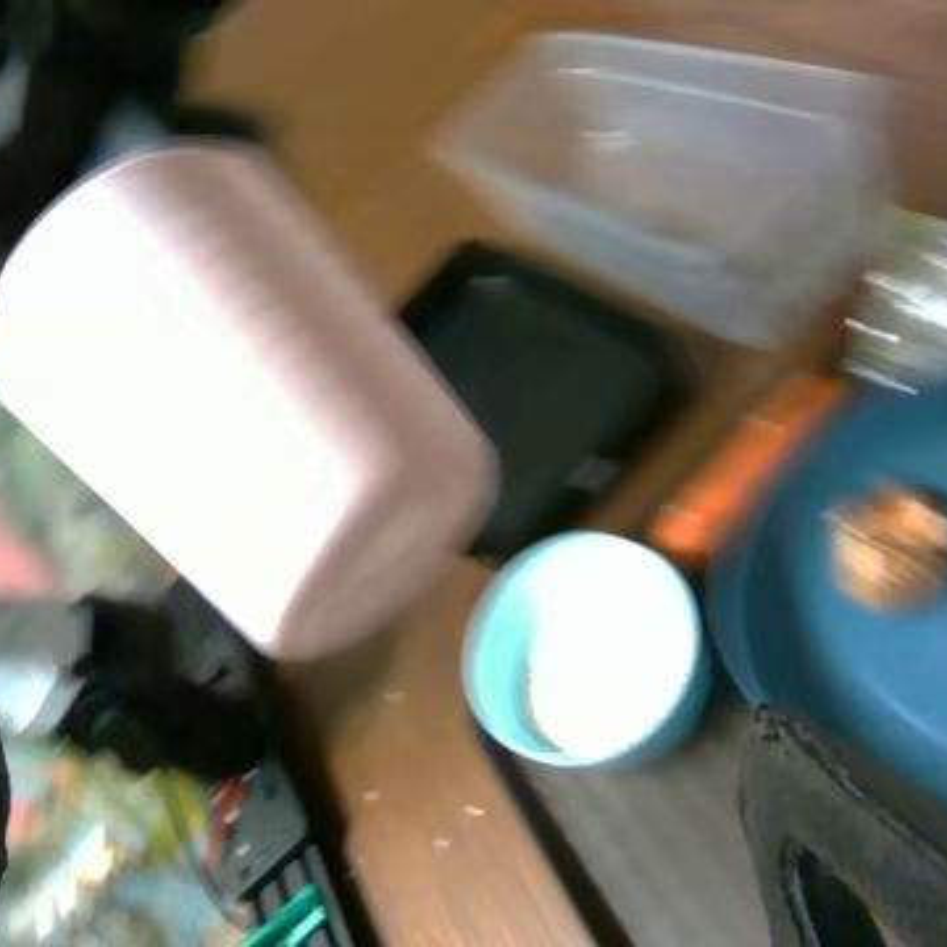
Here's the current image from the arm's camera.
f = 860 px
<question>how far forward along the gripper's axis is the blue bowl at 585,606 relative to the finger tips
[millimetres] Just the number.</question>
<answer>319</answer>
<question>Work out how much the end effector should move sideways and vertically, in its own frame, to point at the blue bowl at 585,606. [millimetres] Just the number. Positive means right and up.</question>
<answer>(108, -188)</answer>
